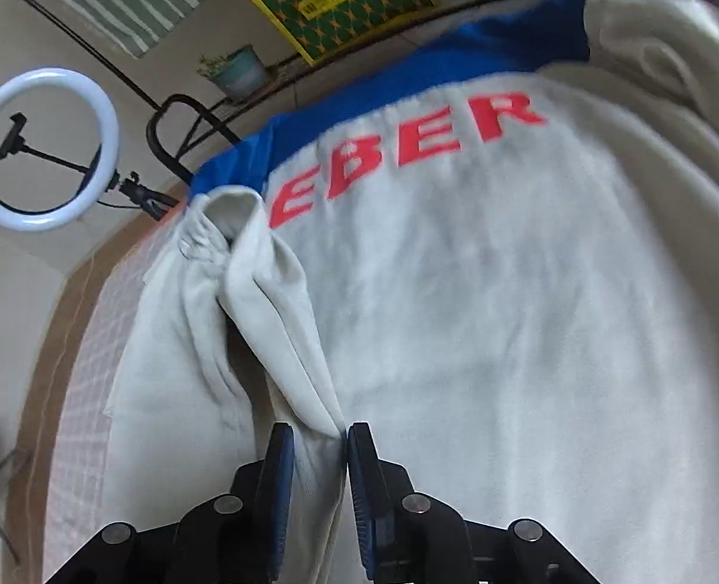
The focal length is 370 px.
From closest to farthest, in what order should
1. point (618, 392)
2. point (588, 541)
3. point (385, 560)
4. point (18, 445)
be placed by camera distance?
point (385, 560) < point (588, 541) < point (618, 392) < point (18, 445)

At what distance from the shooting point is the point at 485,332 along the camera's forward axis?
0.138m

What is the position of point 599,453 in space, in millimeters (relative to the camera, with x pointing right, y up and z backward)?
(82, -49, -94)

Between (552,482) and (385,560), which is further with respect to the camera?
(552,482)

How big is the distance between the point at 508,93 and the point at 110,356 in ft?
1.510

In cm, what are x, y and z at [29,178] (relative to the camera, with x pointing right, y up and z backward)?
(-174.6, 70.5, -132.8)

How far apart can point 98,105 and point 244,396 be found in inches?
18.21

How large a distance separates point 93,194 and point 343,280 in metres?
0.454

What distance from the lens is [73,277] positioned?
1984 mm

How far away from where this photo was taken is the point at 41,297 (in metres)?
1.897

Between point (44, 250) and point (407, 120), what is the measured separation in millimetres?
2724

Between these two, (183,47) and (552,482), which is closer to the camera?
(552,482)

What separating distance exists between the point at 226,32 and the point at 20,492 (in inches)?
90.57

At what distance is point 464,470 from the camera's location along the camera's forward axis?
0.115 m

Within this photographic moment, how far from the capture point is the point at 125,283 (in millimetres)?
437

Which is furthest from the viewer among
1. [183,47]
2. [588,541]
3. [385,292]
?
[183,47]

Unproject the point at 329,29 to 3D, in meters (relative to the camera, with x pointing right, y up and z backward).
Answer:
(-0.044, 0.564, -0.636)

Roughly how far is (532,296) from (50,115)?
74.22 inches

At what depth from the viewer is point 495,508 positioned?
0.334ft

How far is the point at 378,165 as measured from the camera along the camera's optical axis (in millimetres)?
225

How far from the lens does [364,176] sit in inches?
8.88

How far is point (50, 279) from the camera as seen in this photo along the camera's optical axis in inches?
78.22

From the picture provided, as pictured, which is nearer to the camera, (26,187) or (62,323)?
(26,187)
